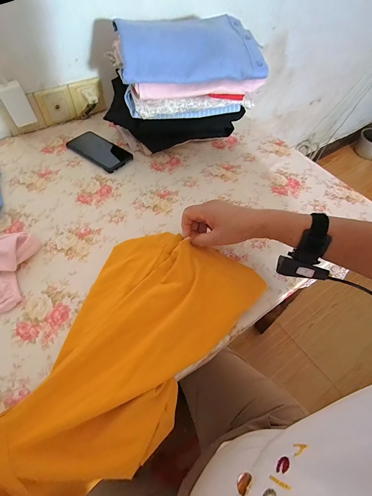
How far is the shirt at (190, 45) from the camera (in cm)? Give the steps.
Edge pixels: (121, 53), (260, 47)
Physical size: about 29.0 cm
Size in pixels = sqrt((260 - 121)^2 + (53 - 47)^2) = 139 px
Focal length: about 250 px
Distance = focal length * physical size / size in pixels = 250 * 29.0 / 139 = 52.2 cm
